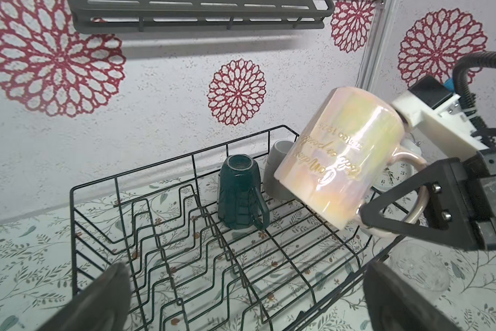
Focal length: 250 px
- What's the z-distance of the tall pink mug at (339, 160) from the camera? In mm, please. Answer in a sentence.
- The range from the camera to the tall pink mug at (339, 160) is 197 millimetres.
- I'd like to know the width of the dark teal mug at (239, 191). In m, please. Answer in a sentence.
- The dark teal mug at (239, 191) is roughly 0.076 metres across.
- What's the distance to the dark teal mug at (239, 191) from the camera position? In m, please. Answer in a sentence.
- The distance between the lens and the dark teal mug at (239, 191) is 0.426 metres.
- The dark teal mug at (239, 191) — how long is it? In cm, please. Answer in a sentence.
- Measured end to end, the dark teal mug at (239, 191) is approximately 13.1 centimetres.
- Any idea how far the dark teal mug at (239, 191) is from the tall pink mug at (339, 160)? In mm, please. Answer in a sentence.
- The distance separating the dark teal mug at (239, 191) and the tall pink mug at (339, 160) is roughly 257 millimetres.
